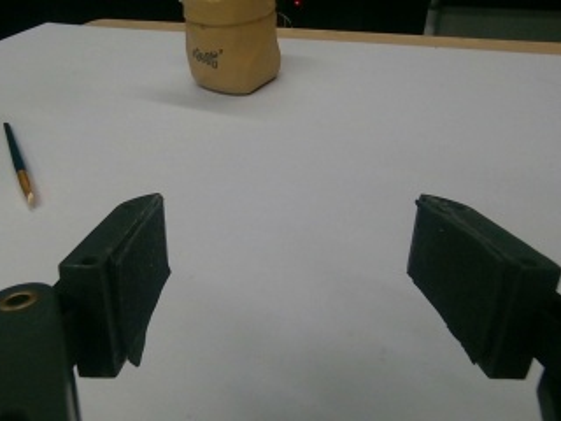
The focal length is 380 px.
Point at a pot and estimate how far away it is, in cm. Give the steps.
Pixel: (234, 53)
Endpoints: (186, 47), (277, 47)
Apparent size = 277 - 186 = 91 px
Physical size ≈ 7.8 cm
Distance from the camera = focal length · physical size / apparent size = 380 · 7.8 / 91 = 32.6 cm
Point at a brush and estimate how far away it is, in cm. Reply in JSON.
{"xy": [20, 162], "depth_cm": 28.1}
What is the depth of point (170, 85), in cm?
36.9
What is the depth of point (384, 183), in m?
0.22
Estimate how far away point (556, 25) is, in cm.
130.3
